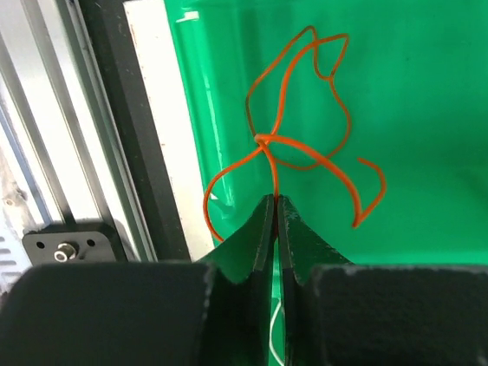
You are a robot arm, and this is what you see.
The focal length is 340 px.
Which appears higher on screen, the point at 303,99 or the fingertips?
In the picture, the point at 303,99 appears higher than the fingertips.
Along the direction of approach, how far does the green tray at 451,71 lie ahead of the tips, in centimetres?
6.6 cm.
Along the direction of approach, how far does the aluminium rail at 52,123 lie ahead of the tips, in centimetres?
7.4 cm.
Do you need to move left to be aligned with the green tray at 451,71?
no
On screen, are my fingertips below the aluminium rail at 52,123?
Yes.
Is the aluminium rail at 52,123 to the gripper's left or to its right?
The answer is left.
